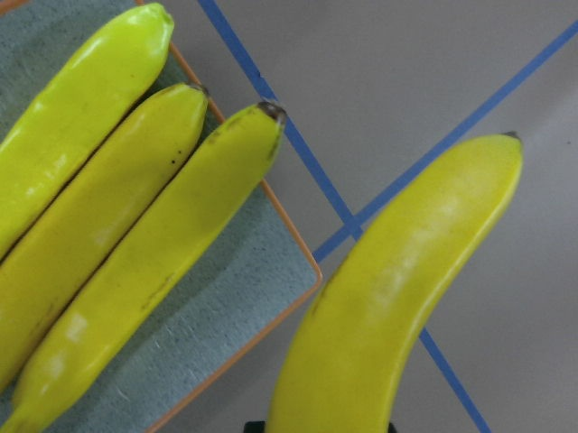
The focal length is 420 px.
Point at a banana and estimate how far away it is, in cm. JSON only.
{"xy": [359, 328], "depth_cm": 11.6}
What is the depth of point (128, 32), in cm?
18.8
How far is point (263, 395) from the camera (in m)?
0.323
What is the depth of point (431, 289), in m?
0.121
